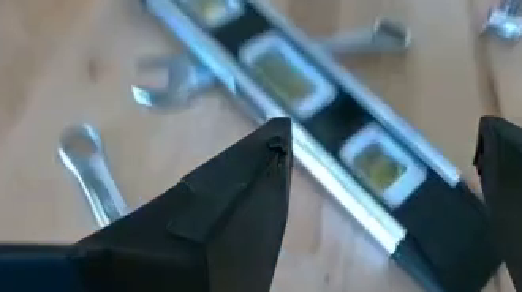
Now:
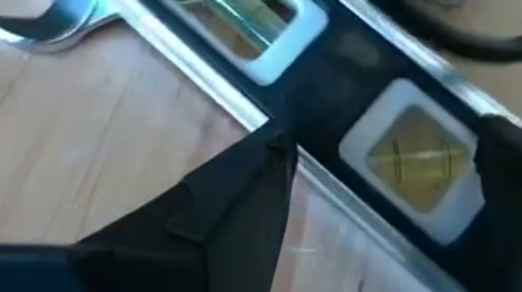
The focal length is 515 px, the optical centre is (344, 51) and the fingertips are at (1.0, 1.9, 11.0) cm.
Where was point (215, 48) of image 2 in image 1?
[276, 102]
